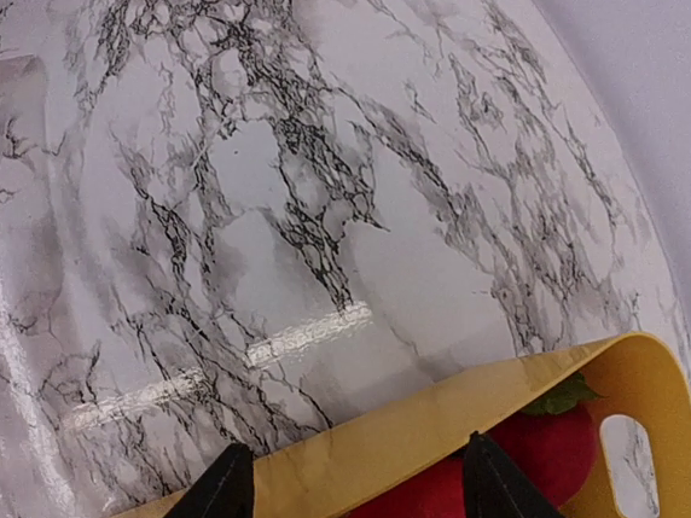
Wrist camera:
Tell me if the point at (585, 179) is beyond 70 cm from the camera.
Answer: nope
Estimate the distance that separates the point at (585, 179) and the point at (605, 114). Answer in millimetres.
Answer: 107 mm
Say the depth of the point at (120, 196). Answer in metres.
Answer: 0.205 m
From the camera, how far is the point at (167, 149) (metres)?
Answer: 0.218 m
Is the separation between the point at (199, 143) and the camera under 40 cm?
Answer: yep
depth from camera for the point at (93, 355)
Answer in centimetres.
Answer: 18.4 cm
